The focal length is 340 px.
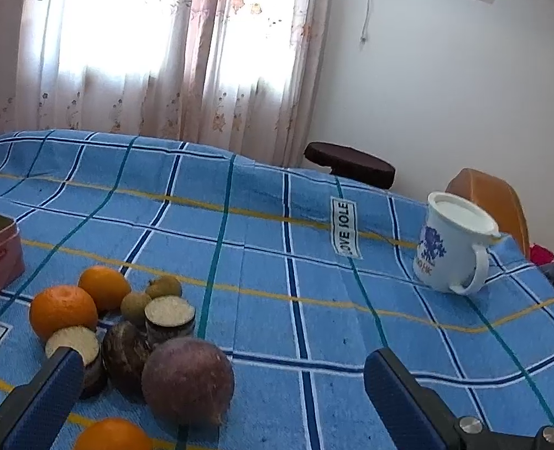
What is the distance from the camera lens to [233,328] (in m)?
0.243

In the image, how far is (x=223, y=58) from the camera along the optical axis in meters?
1.584

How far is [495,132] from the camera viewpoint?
6.385ft

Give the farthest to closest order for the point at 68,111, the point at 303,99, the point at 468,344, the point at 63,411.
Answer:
1. the point at 303,99
2. the point at 68,111
3. the point at 468,344
4. the point at 63,411

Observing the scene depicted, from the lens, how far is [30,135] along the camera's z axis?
0.442 m

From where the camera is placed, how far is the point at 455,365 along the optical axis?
0.844 ft

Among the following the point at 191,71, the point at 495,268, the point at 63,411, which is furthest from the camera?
the point at 191,71

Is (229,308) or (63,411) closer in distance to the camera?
(63,411)

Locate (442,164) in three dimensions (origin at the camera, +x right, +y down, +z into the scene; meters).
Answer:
(1.191, -0.442, 2.197)

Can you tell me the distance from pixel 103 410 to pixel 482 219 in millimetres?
431

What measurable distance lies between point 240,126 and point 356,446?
1903mm

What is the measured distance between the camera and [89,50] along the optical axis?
39.43 inches

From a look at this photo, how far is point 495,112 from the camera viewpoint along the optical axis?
1.911m

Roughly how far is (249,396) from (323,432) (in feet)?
0.168

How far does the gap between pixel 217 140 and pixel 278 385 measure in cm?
169.6

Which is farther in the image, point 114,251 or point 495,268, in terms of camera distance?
point 495,268

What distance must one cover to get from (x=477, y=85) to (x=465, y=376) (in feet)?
7.775

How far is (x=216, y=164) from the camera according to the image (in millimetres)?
452

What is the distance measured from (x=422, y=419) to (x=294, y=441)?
0.401ft

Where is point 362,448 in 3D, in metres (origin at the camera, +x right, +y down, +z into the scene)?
(0.056, 0.129, 0.165)

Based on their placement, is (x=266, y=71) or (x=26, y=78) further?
(x=266, y=71)

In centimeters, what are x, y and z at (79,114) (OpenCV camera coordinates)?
(-72.0, -43.6, 107.0)

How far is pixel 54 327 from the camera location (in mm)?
164
